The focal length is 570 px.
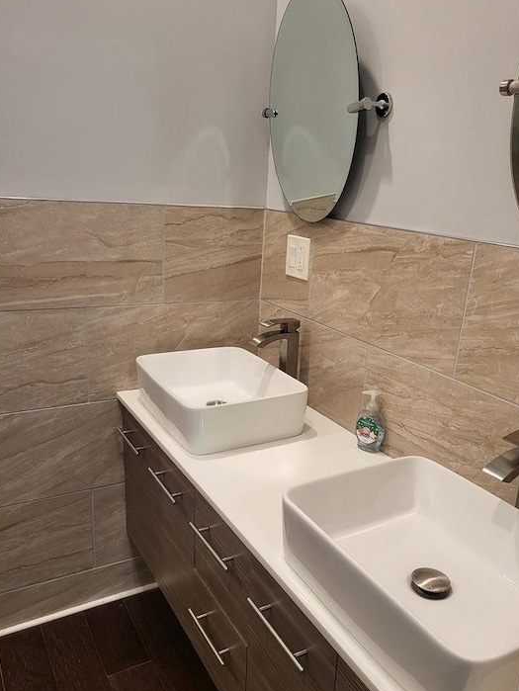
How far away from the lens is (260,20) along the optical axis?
182 centimetres

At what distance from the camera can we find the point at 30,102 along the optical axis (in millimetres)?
1575

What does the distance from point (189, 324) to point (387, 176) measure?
83 cm

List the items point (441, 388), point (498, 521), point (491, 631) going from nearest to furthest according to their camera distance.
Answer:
1. point (491, 631)
2. point (498, 521)
3. point (441, 388)

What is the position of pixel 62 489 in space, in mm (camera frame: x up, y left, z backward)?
(-476, 646, -1890)

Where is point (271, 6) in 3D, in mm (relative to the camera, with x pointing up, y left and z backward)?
(1055, -38, -1826)

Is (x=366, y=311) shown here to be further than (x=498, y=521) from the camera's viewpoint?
Yes

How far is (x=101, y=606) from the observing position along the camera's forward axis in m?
2.05

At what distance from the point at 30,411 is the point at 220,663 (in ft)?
3.05

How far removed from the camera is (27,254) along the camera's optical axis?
166cm

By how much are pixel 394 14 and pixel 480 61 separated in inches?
12.7

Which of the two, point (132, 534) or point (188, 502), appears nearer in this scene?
point (188, 502)

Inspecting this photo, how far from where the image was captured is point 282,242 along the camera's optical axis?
1897mm

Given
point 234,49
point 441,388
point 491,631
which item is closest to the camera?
point 491,631

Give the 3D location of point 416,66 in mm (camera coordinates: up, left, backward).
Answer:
(645, -365, -1343)

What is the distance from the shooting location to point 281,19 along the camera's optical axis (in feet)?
5.99

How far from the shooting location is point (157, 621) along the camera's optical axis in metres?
2.00

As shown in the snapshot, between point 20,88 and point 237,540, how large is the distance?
1284 mm

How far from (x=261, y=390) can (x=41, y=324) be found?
2.28 feet

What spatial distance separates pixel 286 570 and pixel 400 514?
35 centimetres

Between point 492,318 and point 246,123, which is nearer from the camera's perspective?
point 492,318

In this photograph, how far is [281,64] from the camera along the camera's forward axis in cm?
179

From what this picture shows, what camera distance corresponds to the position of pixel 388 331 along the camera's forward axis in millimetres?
1483
